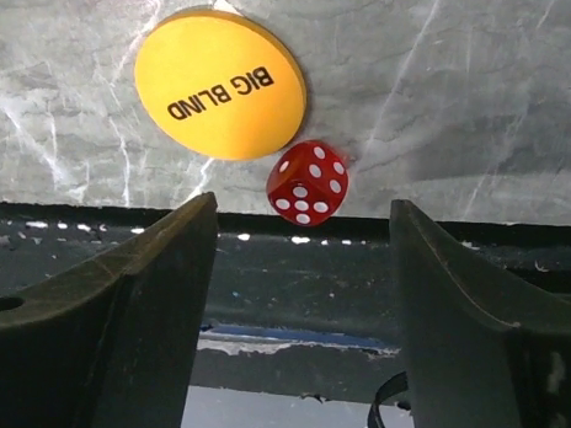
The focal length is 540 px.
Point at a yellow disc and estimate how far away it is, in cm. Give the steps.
Location: (219, 84)
Opposite edges: (142, 40), (299, 129)
Size in the image = √((299 - 142)² + (129 - 40)²) = 180 px
Real size ≈ 4.8 cm
Depth = focal length · real size / size in the image = 540 · 4.8 / 180 = 14.4 cm
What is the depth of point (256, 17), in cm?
13.4
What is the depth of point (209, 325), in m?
0.231
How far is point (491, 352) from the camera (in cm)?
6.1
